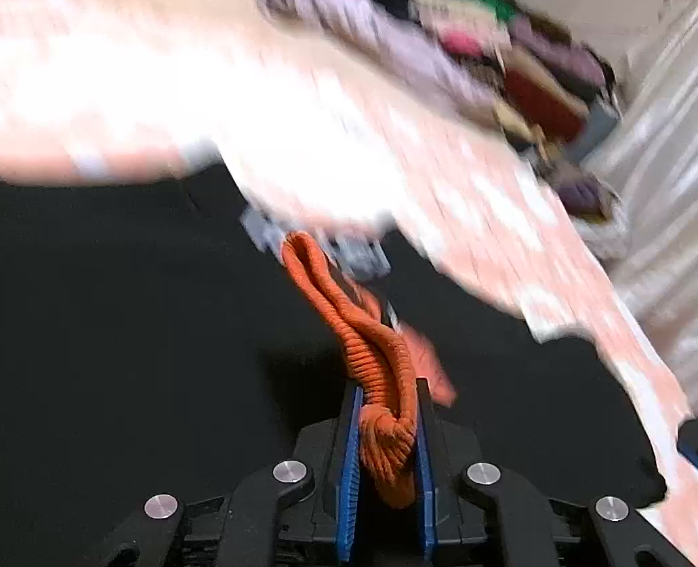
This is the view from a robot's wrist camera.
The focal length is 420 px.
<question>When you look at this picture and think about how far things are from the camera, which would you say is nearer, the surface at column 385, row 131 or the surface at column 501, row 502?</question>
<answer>The surface at column 501, row 502</answer>
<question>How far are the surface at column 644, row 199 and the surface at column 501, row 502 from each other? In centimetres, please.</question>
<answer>192.6 cm</answer>
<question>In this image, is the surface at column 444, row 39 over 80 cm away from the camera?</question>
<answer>Yes</answer>
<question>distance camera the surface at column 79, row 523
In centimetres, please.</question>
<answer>8.9 cm</answer>
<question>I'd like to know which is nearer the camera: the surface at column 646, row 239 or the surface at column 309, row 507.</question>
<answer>The surface at column 309, row 507</answer>
